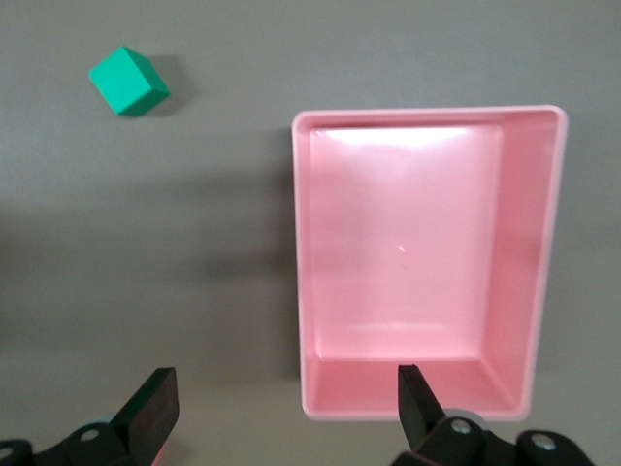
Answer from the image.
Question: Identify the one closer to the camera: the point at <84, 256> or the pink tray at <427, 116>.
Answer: That would be the pink tray at <427, 116>.

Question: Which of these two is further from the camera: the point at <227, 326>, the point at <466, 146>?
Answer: It's the point at <227, 326>.

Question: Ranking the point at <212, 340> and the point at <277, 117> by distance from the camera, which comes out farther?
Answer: The point at <212, 340>, it's more distant.

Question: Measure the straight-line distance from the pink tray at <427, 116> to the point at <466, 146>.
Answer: Somewhere around 0.091 meters.

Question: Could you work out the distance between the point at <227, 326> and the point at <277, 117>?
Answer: It's about 0.276 meters.

